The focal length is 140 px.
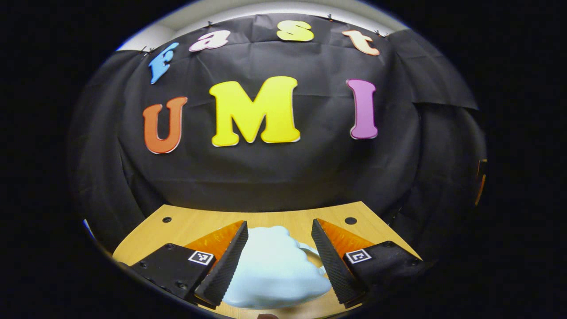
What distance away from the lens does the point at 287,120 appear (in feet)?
1.573

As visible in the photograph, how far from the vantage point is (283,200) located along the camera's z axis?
0.559 meters

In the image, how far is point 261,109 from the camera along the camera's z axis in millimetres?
466

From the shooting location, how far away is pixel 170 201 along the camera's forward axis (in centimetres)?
53.3

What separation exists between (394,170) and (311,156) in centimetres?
44.8

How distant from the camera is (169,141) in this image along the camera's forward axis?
0.460 m

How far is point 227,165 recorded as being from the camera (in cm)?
50.1

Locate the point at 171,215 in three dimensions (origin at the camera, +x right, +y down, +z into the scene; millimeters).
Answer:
(-532, 298, 465)

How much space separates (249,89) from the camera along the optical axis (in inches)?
17.72

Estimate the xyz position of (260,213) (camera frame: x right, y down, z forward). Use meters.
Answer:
(-0.092, 0.250, 0.545)

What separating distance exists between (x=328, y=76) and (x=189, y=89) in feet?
1.936

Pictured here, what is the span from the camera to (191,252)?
5.8 centimetres

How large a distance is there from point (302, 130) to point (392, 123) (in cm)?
46.3

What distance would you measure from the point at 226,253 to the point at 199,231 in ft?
1.613
